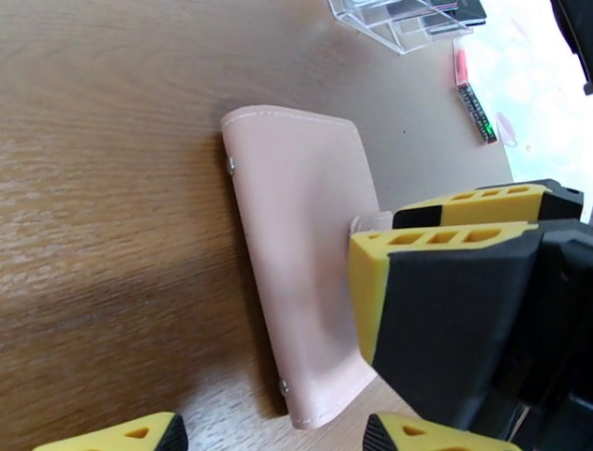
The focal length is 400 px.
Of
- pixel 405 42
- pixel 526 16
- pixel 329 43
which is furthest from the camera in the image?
pixel 526 16

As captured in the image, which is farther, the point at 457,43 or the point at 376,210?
the point at 457,43

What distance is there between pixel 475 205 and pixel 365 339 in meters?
0.06

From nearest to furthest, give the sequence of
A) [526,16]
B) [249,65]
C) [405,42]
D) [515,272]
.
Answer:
[515,272]
[249,65]
[405,42]
[526,16]

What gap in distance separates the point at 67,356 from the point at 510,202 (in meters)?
0.14

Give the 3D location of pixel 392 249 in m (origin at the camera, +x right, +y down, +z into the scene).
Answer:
(0.025, 0.006, 0.102)

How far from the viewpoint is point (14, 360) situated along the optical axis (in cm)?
6.9

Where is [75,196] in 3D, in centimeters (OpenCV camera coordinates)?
(-5.7, -0.8, 9.0)

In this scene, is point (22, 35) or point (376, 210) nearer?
point (22, 35)

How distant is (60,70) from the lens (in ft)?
0.30

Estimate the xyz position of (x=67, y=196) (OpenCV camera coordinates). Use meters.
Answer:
(-0.058, -0.008, 0.088)

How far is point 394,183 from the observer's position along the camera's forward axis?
0.705 ft

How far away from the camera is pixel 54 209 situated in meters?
0.09

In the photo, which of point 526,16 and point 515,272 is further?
point 526,16

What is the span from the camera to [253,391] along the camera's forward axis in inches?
4.64

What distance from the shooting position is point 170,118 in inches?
4.59

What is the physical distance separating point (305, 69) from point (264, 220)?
0.09 meters

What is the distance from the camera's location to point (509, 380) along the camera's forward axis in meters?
0.08

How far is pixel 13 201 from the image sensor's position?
0.252 ft

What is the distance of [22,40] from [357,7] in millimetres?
198

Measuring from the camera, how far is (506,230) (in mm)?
89

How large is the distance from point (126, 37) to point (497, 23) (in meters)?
0.70

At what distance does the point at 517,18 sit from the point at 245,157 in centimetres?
69.0
